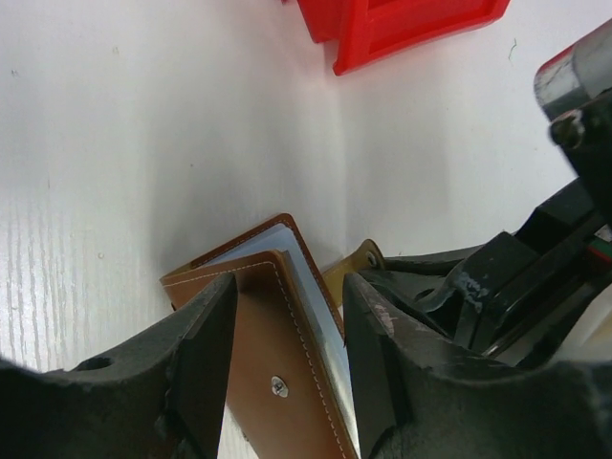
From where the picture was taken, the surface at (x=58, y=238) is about 7.1 inches away.
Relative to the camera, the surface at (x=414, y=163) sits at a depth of 10.1 inches.
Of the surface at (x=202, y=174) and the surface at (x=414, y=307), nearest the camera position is the surface at (x=414, y=307).
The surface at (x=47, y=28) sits 7.0 inches from the camera.
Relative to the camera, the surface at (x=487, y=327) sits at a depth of 3.9 inches.
